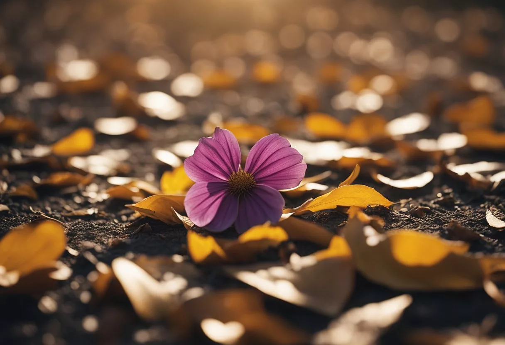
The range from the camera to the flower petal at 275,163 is 12.2 in.
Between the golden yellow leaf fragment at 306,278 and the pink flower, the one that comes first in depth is the golden yellow leaf fragment.
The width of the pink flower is 2.1 in.
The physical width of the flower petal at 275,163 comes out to 1.0 in.
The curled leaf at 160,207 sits 12.4 in from the camera.
